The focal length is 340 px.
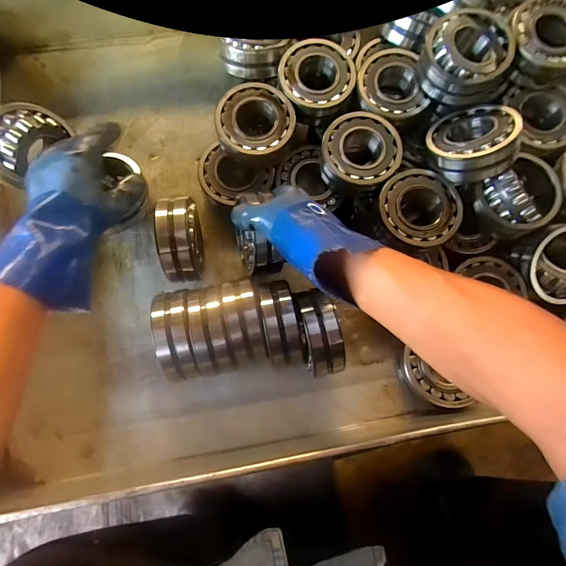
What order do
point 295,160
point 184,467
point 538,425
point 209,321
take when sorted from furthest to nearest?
point 295,160, point 184,467, point 209,321, point 538,425

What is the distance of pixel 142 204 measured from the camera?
49.7 centimetres

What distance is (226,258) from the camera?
54.4 cm

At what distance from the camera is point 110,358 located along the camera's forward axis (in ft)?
1.63

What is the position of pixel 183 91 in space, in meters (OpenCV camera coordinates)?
(-0.171, -0.329, 0.581)

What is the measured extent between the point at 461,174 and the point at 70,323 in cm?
61.5

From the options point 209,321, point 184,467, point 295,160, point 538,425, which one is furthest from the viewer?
point 295,160

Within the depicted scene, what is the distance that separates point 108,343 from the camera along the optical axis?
501 mm

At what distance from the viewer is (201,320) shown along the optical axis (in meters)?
0.40

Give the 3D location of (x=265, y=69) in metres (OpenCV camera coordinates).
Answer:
(-0.029, -0.344, 0.547)

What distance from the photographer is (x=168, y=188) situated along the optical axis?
0.56 meters

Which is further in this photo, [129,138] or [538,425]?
[129,138]

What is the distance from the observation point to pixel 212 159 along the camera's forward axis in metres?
0.53

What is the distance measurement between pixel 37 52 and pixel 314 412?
0.77m

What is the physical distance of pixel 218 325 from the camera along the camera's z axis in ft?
1.31

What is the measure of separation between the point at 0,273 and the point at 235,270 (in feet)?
0.96

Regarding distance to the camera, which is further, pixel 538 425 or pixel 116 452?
pixel 116 452

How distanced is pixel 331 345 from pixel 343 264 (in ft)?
0.41

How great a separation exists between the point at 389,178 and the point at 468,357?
0.32 m

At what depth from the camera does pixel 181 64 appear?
0.58 m

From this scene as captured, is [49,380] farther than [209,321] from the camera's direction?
Yes

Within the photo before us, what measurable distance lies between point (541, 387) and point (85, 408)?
0.53 m

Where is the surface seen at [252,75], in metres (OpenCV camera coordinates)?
(-0.050, -0.338, 0.552)
